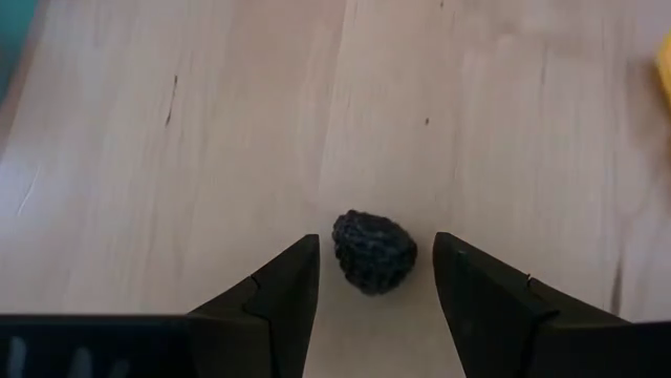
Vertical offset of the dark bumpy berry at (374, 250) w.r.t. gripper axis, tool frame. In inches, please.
0.2 inches up
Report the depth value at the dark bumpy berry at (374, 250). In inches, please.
Approx. 4.0 inches
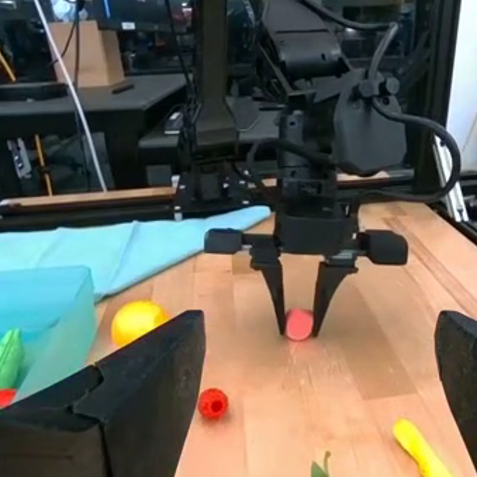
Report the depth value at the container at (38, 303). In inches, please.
Approx. 17.8 inches
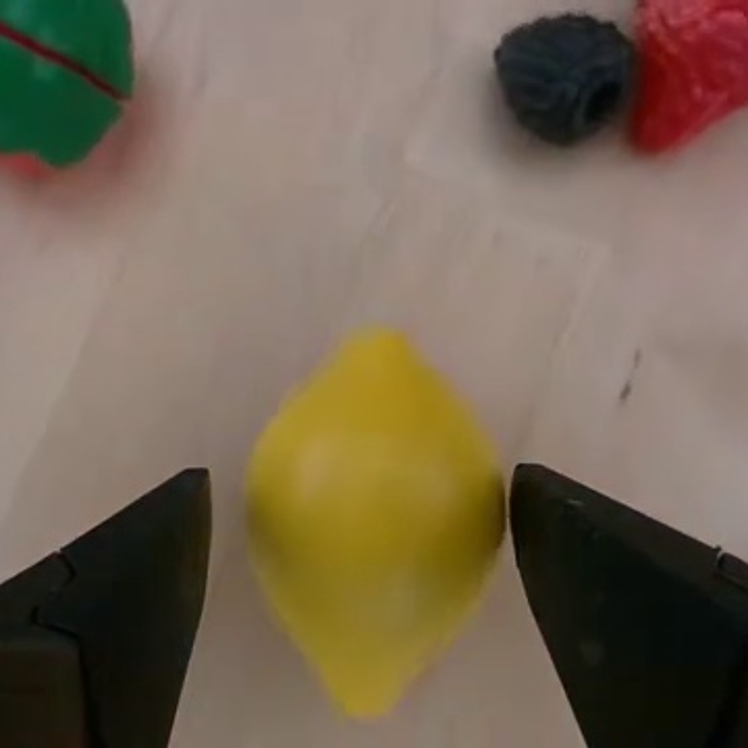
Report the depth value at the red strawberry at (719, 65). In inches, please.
Approx. 4.8 inches
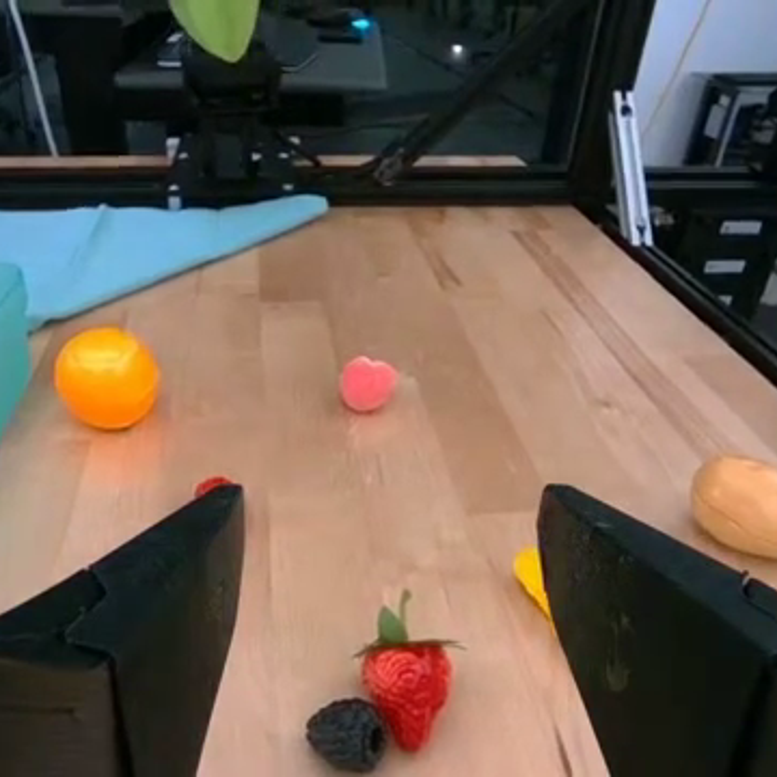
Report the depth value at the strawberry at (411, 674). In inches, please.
Approx. 9.5 inches
